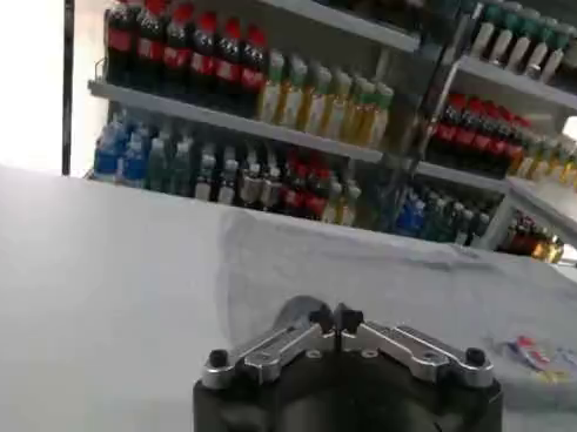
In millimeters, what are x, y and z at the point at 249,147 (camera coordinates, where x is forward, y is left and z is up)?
(1385, 135, 243)

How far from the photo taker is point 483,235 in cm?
145.0

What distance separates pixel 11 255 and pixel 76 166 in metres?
1.26

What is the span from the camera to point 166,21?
3.510 feet

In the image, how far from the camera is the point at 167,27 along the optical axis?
106.8 cm

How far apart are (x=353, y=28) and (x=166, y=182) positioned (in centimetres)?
72.1

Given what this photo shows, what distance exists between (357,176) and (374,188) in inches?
4.01

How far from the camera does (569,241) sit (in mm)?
995

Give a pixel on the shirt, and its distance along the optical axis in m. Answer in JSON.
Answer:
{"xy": [440, 288], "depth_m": 0.448}

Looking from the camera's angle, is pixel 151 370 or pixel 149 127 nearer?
pixel 151 370

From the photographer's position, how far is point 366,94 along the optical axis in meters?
1.21

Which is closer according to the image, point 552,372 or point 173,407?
point 173,407

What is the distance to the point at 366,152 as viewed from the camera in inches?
49.45

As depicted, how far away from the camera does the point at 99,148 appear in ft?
3.82

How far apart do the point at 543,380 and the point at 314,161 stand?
3.600ft

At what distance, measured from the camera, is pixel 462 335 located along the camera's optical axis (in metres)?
0.38

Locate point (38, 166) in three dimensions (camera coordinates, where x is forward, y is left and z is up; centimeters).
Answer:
(174.8, 108.8, 21.7)

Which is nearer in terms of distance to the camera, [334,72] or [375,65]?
[334,72]
